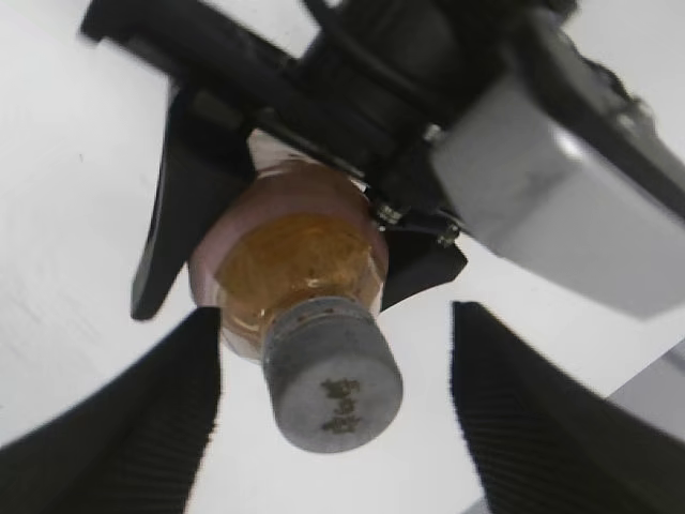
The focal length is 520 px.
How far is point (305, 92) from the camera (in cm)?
13.4
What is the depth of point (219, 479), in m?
0.40
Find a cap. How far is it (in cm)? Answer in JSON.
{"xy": [334, 379], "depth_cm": 10.6}
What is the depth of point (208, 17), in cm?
12.7
